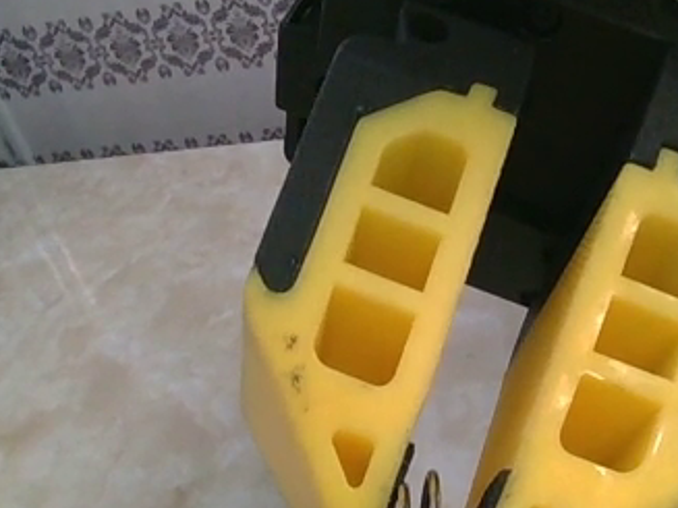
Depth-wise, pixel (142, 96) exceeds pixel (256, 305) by 0.732m.
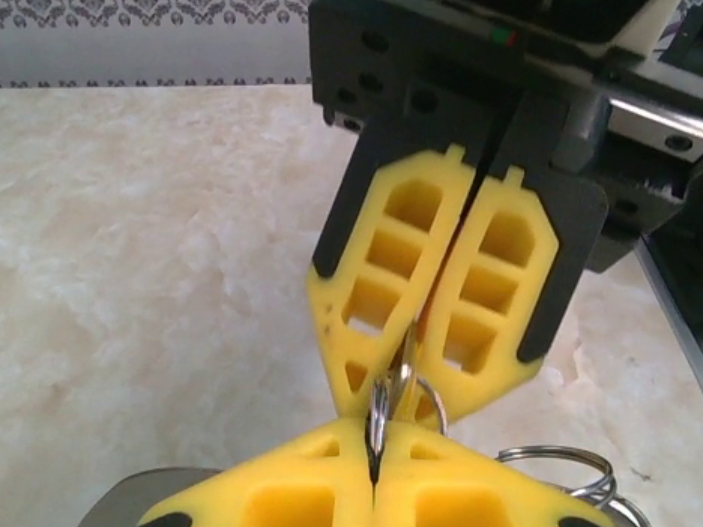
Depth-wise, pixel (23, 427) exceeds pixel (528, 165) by 0.200m.
